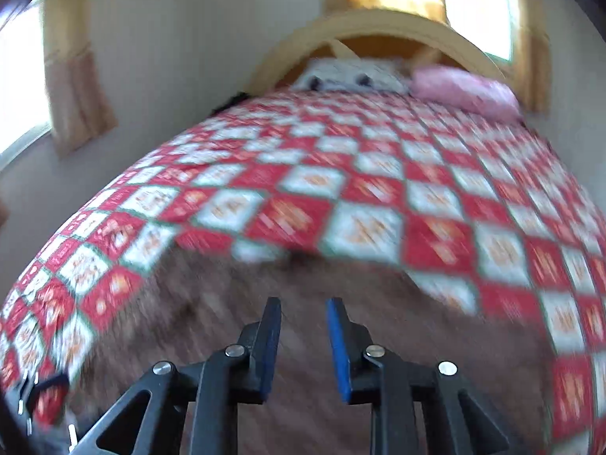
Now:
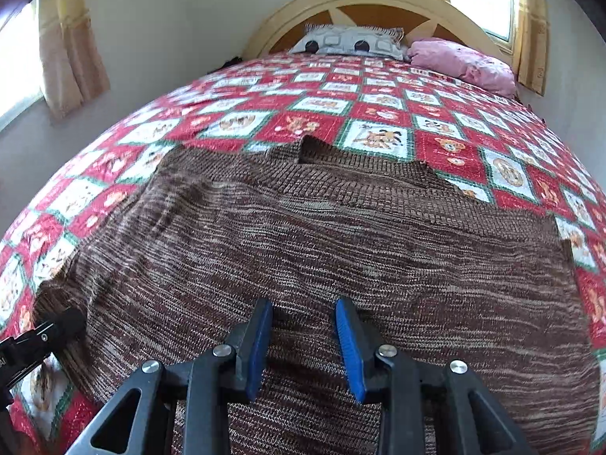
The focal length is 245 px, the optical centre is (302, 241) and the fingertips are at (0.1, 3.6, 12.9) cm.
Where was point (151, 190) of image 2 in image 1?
[150, 294]
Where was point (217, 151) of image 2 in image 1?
[207, 250]
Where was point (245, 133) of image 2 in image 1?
[235, 225]
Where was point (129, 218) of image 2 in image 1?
[134, 326]
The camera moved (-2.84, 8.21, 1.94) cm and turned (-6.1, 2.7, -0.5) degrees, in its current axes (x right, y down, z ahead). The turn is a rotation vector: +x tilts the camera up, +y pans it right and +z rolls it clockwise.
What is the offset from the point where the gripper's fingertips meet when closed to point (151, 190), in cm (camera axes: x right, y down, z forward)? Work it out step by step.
In image 1: (150, 294)
Lens distortion: too large to triangulate
Estimated depth ~ 18.5 cm
Right of the camera ~ -13.5 cm
Down from the camera ~ -4.6 cm
Offset = (right, down, depth) - fingertips = (-13.5, -4.6, 18.5) - (0.1, 3.6, 12.9) = (-13.6, -8.2, 5.6) cm
Between the fingers? no
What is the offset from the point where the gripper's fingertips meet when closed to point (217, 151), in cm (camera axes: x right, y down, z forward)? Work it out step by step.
In image 1: (207, 250)
Lens distortion: too large to triangulate
Estimated depth ~ 23.2 cm
Right of the camera ~ -8.9 cm
Down from the camera ~ -9.4 cm
Offset = (right, down, depth) - fingertips = (-8.9, -9.4, 23.2) - (0.1, 3.6, 12.9) = (-9.0, -13.0, 10.3) cm
Between the fingers? no
